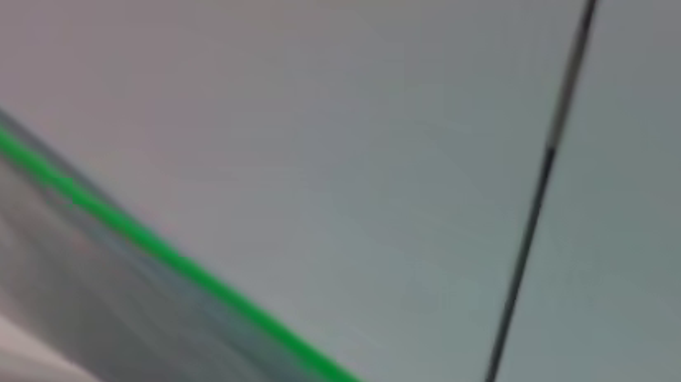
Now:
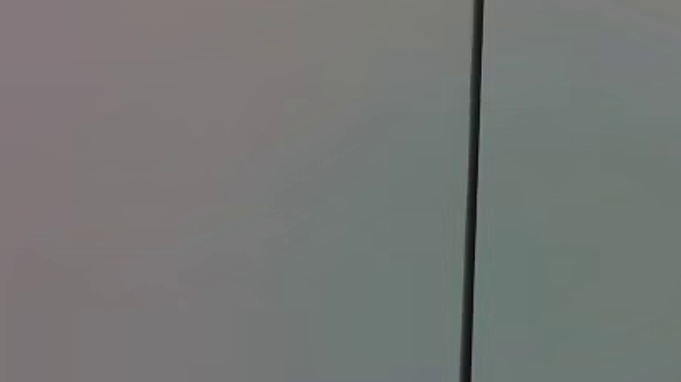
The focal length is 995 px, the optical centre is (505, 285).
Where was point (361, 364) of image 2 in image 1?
out of view
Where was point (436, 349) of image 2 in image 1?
out of view
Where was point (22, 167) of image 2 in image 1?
out of view
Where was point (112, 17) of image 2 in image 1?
out of view
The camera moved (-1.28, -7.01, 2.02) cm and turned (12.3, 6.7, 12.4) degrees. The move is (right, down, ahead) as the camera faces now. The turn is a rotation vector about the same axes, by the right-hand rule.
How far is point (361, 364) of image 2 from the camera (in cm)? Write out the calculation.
Match in image 1: out of view, so can't triangulate
Depth by eye ≈ 37.7 cm
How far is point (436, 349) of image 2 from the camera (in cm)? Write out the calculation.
Match in image 1: out of view, so can't triangulate
Depth by eye ≈ 37.6 cm
